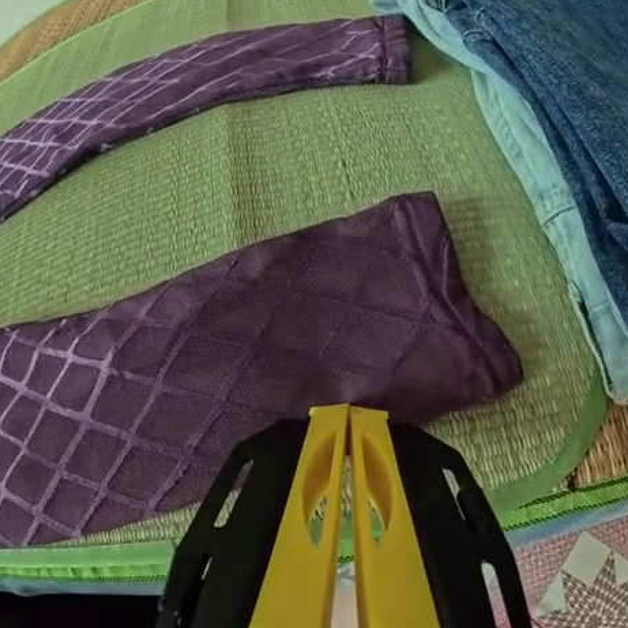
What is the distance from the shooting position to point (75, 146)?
11.37 inches

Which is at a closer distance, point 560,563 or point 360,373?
point 360,373

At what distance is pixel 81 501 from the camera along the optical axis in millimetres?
176

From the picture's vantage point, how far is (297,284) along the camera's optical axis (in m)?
0.201

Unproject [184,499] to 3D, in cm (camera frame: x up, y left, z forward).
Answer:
(-8.7, 6.6, 16.8)

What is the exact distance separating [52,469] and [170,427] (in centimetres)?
8.7

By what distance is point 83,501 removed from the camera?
0.175 metres

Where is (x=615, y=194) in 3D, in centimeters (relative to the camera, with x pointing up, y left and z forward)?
(5.6, -11.5, 12.4)

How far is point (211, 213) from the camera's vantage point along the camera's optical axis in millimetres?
244

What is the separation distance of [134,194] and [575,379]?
30.7 centimetres

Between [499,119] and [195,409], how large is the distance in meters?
0.253

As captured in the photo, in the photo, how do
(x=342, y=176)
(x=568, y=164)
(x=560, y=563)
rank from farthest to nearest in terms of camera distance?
1. (x=560, y=563)
2. (x=342, y=176)
3. (x=568, y=164)

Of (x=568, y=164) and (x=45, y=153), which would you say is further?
(x=45, y=153)

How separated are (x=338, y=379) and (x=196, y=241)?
128 mm

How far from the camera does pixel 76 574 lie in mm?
164

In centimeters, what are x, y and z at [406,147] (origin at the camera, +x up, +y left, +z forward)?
(11.3, -5.8, 24.7)

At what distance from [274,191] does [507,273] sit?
148 mm

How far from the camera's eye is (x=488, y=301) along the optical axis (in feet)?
0.633

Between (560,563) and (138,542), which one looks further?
(560,563)

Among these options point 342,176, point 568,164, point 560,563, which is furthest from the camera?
point 560,563

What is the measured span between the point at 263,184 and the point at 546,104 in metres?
0.170

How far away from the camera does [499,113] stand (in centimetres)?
22.5

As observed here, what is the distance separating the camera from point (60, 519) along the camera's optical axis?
0.174 metres
